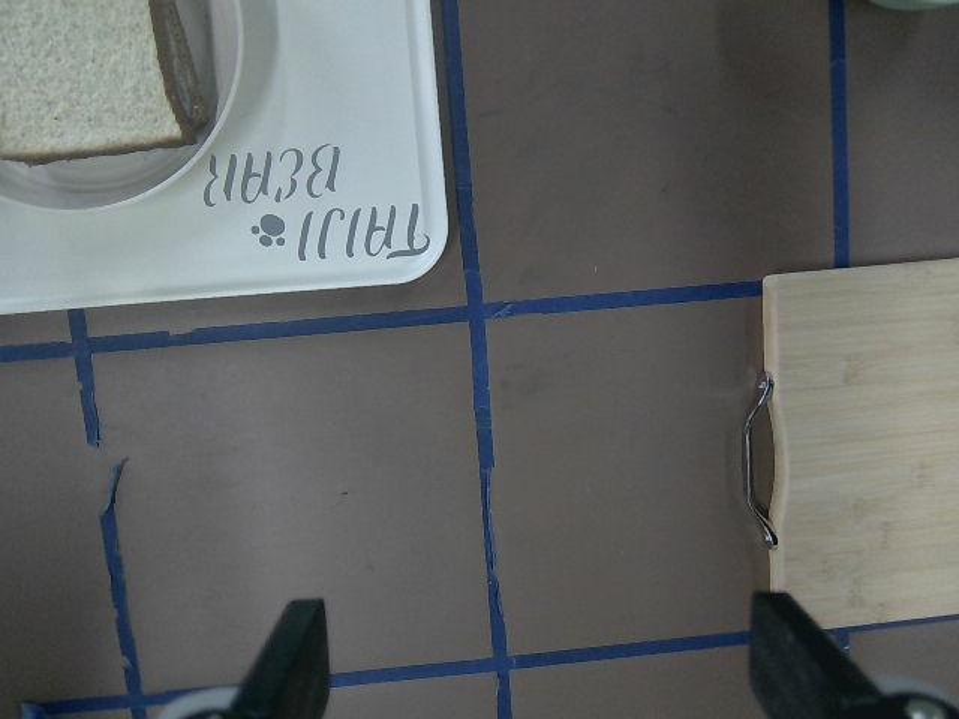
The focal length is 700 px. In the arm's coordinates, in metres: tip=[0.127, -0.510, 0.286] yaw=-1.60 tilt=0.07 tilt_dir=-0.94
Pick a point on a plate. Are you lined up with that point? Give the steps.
Plate: pixel (87, 183)
Going straight down, the gripper lands at: (479, 418)
Error right in the picture ~ -0.230 m
Error up in the picture ~ 0.150 m
Picture right, in the arm's axes = (cos(yaw), sin(yaw)) = (cos(-1.60), sin(-1.60)) = (-0.029, -1.000)
Picture up, in the arm's axes = (-sin(yaw), cos(yaw)) = (1.000, -0.029)
Move = error right * picture right + error up * picture up = -0.230 * (-0.029, -1.000) + 0.150 * (1.000, -0.029) = (0.157, 0.226) m
New position = tip + move = (0.127, -0.510) + (0.157, 0.226) = (0.284, -0.284) m
Distance to move = sqrt(0.157**2 + 0.226**2) = 0.275 m
Lined up (within 0.02 m)? 0.275 >= 0.02, so no
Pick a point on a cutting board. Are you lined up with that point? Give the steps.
Cutting board: pixel (863, 337)
Going straight down, the gripper lands at: (479, 418)
Error right in the picture ~ 0.244 m
Error up in the picture ~ 0.047 m
Picture right, in the arm's axes = (cos(yaw), sin(yaw)) = (cos(-1.60), sin(-1.60)) = (-0.029, -1.000)
Picture up, in the arm's axes = (-sin(yaw), cos(yaw)) = (1.000, -0.029)
Move = error right * picture right + error up * picture up = 0.244 * (-0.029, -1.000) + 0.047 * (1.000, -0.029) = (0.040, -0.245) m
New position = tip + move = (0.127, -0.510) + (0.040, -0.245) = (0.167, -0.755) m
Distance to move = sqrt(0.040**2 + (-0.245)**2) = 0.248 m
Lined up (within 0.02 m)? 0.248 >= 0.02, so no
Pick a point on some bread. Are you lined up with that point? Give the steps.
Bread: pixel (98, 74)
Going straight down, the gripper lands at: (479, 418)
Error right in the picture ~ -0.202 m
Error up in the picture ~ 0.200 m
Picture right, in the arm's axes = (cos(yaw), sin(yaw)) = (cos(-1.60), sin(-1.60)) = (-0.029, -1.000)
Picture up, in the arm's axes = (-sin(yaw), cos(yaw)) = (1.000, -0.029)
Move = error right * picture right + error up * picture up = -0.202 * (-0.029, -1.000) + 0.200 * (1.000, -0.029) = (0.206, 0.196) m
New position = tip + move = (0.127, -0.510) + (0.206, 0.196) = (0.333, -0.314) m
Distance to move = sqrt(0.206**2 + 0.196**2) = 0.284 m
Lined up (within 0.02 m)? 0.284 >= 0.02, so no
